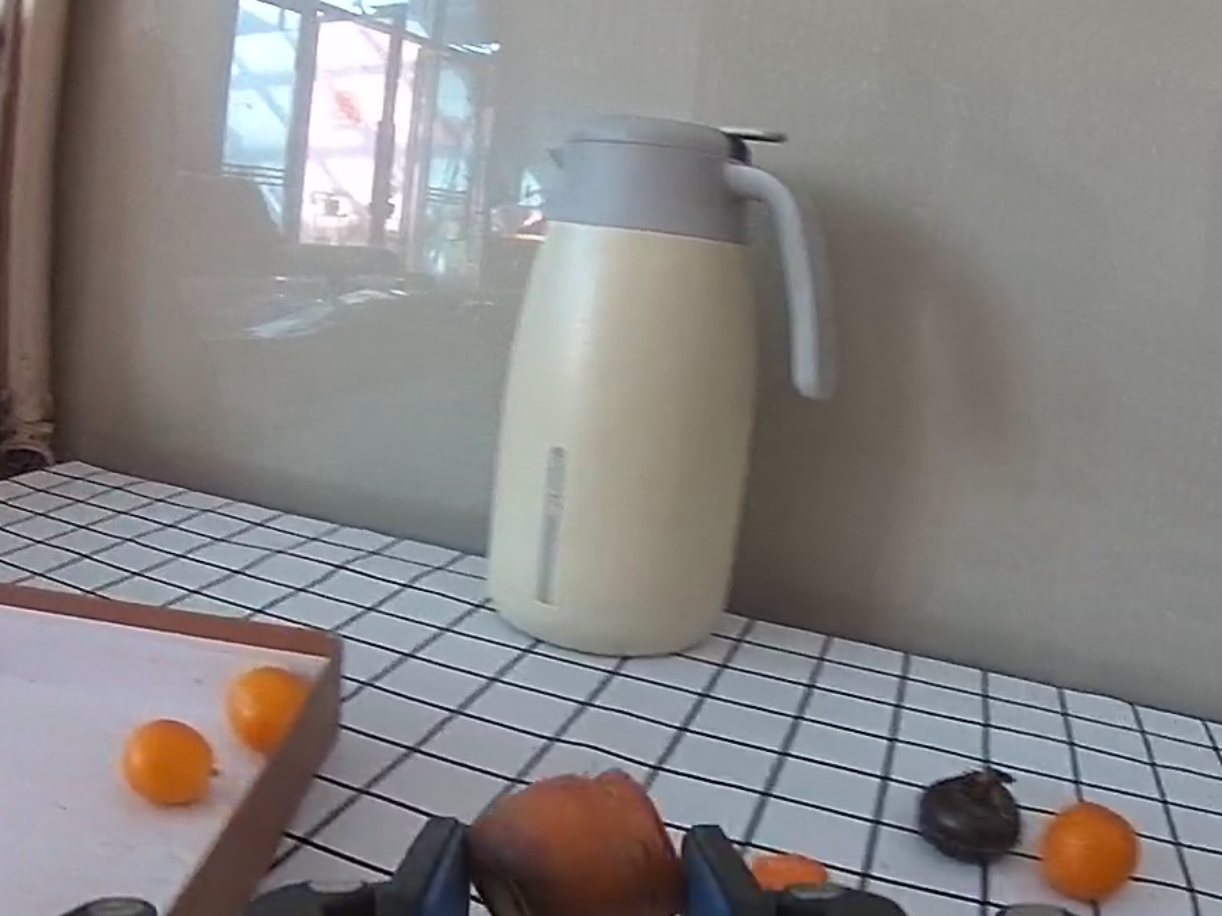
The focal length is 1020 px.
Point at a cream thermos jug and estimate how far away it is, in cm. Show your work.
Location: (634, 357)
Edge pixels: (625, 653), (711, 127)
Size in the image = √((711 − 625)² + (653 − 127)²) = 533 px
Actual size ≈ 27.1 cm
Depth = focal length × actual size / size in the image = 1020 × 27.1 / 533 = 51.9 cm
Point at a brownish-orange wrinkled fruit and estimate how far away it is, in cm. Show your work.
Location: (573, 858)
Edge pixels: (486, 906), (660, 821)
Size in the image = √((660 − 486)² + (906 − 821)²) = 194 px
Actual size ≈ 2.7 cm
Depth = focal length × actual size / size in the image = 1020 × 2.7 / 194 = 14.2 cm
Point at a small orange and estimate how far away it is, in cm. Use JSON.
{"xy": [167, 760], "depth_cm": 34.2}
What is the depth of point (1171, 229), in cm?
48.0
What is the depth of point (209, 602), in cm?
53.8
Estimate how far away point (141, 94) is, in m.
0.707
